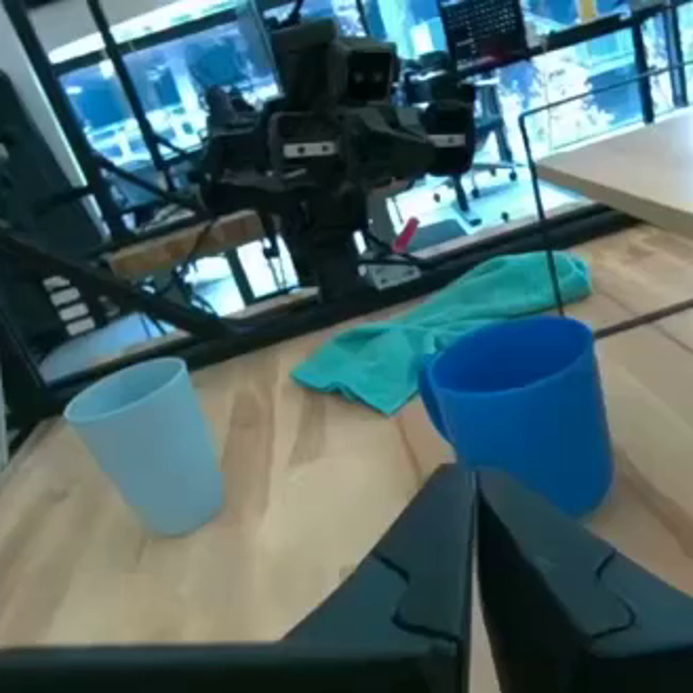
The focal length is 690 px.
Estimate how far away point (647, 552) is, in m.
0.33
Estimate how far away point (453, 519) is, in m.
0.08
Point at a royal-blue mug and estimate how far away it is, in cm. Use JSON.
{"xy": [515, 403], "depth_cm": 31.7}
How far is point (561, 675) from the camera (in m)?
0.07
